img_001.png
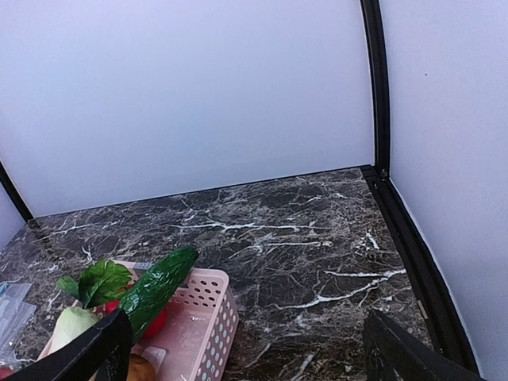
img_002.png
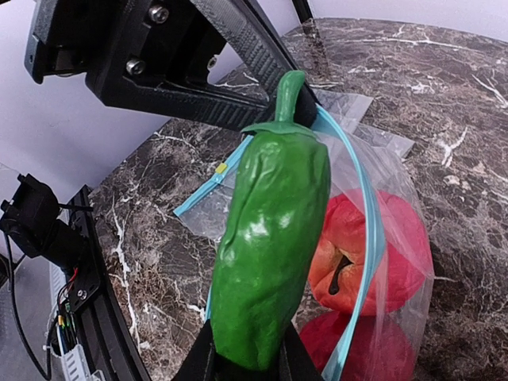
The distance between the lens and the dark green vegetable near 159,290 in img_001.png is 27.4 cm.
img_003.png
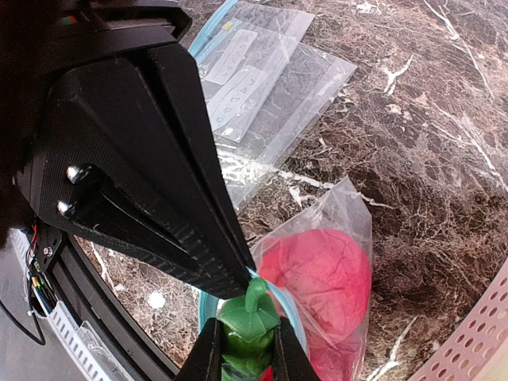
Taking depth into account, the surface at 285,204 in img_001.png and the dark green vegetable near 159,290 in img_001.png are 30.9 cm apart.
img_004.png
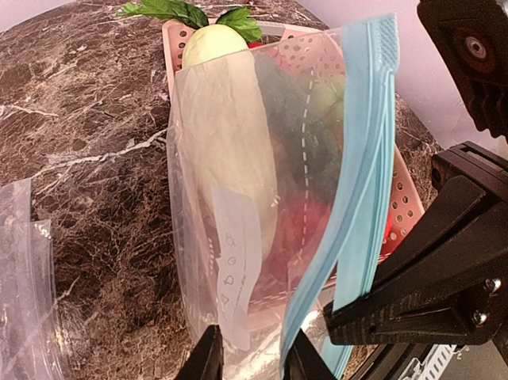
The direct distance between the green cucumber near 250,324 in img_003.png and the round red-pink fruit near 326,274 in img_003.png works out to 5.0 cm.
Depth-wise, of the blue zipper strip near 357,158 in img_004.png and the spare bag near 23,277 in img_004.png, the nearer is the blue zipper strip.
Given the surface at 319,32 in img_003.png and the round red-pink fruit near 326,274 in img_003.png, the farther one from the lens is the surface at 319,32 in img_003.png.
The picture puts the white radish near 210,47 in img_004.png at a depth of 18.3 cm.
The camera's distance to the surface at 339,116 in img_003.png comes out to 24.4 cm.
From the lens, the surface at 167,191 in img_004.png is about 25.7 cm away.
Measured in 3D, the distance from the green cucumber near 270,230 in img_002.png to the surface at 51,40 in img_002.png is 9.6 cm.
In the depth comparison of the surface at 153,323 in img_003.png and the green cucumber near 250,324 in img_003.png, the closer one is the green cucumber near 250,324 in img_003.png.
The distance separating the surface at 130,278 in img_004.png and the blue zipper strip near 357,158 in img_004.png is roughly 21.7 cm.
